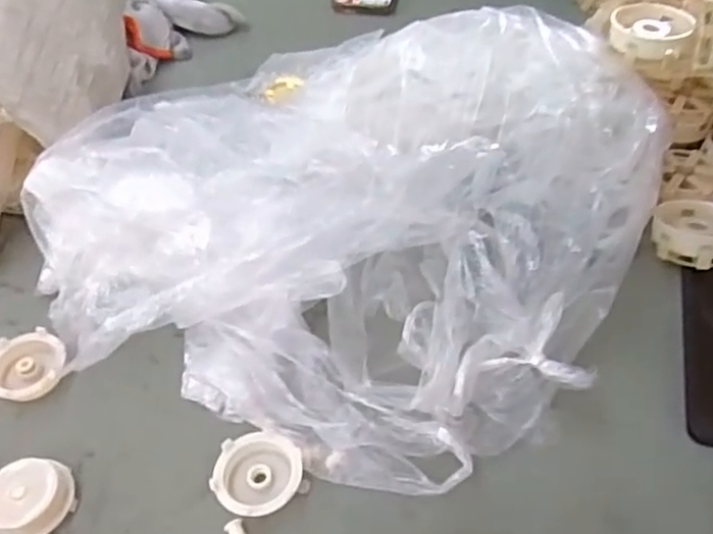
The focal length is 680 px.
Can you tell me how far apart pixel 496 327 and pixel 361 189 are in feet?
0.408

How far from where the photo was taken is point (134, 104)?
576 millimetres

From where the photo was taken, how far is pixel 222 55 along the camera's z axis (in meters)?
0.815

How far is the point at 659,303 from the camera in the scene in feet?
1.701

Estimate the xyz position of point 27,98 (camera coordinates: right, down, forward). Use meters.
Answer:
(-0.274, -0.140, 0.569)

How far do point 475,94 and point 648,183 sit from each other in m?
0.157

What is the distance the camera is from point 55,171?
464 mm

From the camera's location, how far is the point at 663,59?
0.550m

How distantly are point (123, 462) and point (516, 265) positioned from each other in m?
0.290

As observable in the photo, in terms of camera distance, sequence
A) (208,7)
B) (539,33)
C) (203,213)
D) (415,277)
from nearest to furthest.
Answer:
1. (203,213)
2. (415,277)
3. (539,33)
4. (208,7)

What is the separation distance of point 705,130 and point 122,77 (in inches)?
21.68

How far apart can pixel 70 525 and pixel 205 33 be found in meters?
0.588

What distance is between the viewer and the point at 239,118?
1.605 ft

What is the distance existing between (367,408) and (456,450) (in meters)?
0.064

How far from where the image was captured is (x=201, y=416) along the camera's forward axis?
463mm

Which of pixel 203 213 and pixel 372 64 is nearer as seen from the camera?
pixel 203 213

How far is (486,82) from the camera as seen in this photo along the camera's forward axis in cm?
57.3

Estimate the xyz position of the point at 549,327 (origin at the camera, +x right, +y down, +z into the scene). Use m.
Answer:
(0.121, 0.038, 0.420)

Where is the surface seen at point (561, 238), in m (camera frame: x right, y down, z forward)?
(0.142, -0.019, 0.462)

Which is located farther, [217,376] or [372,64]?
[372,64]

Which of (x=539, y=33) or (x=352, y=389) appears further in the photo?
(x=539, y=33)

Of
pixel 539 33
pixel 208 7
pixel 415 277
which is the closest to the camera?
pixel 415 277

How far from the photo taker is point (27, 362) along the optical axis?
0.498m
